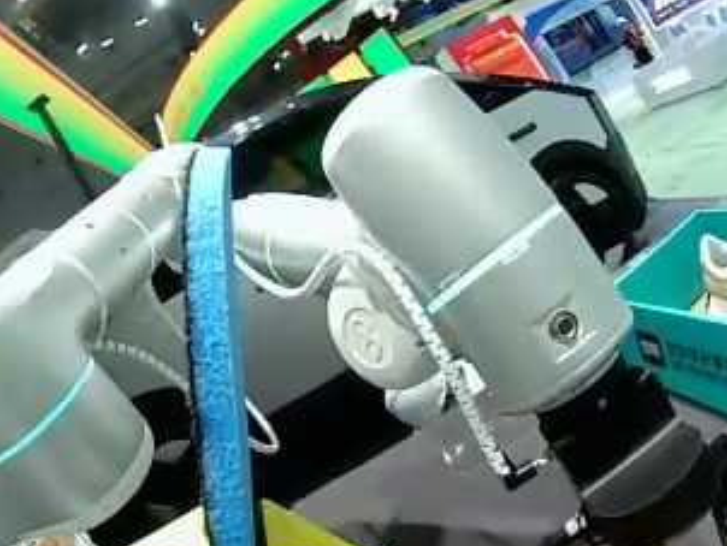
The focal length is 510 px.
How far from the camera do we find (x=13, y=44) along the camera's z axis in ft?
15.389

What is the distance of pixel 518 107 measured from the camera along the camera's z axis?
9.142 ft

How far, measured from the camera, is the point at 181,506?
231.3 cm

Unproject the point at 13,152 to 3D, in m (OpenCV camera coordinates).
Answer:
(-4.658, -1.802, 5.662)

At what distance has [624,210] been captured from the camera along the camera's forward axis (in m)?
2.991

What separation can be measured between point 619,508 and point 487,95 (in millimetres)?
2853

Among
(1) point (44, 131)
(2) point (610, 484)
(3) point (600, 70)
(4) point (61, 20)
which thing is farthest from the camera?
(3) point (600, 70)

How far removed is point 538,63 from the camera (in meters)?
6.996

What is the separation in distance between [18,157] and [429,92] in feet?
24.005

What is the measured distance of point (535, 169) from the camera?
279.7 cm

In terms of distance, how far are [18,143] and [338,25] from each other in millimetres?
4816

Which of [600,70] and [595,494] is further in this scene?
[600,70]

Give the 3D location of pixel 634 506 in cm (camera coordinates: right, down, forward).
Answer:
(13.7, 10.4, 20.2)

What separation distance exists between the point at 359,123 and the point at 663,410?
21.3 centimetres

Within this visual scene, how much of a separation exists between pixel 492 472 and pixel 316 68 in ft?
22.224

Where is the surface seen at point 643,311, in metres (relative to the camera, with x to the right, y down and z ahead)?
(0.395, 0.042, 0.631)

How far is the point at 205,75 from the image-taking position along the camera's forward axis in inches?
246.85

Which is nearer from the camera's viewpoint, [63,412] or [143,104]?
[63,412]

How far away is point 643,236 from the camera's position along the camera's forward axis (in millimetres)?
3154

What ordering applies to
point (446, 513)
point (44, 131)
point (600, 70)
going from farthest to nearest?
point (600, 70) → point (44, 131) → point (446, 513)

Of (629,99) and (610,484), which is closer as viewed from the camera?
(610,484)

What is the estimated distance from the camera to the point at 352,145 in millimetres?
258

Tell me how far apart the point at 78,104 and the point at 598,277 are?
24.140 ft
